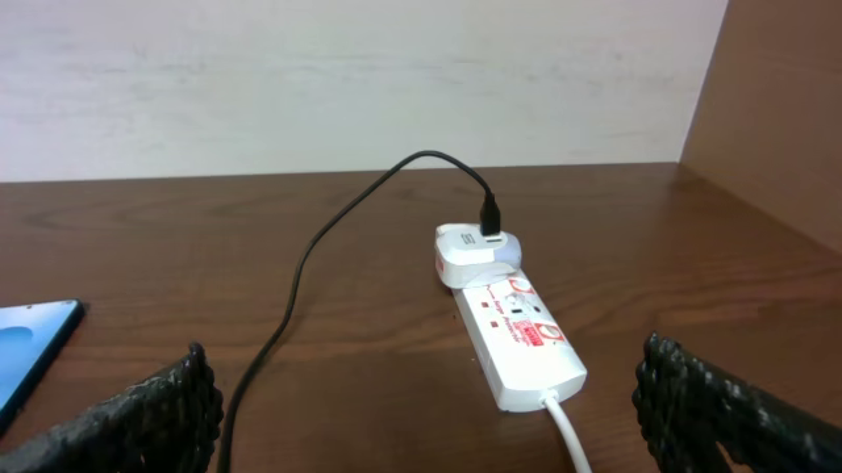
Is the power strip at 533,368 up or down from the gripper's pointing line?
Down.
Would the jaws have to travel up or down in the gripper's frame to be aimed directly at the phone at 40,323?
Down.
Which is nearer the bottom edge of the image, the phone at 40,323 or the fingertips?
The fingertips.
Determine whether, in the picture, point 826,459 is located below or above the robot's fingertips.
Below.
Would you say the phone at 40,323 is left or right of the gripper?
Left.
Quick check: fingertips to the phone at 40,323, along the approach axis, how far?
About 0.193 m.
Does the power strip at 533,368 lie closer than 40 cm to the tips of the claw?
Yes.
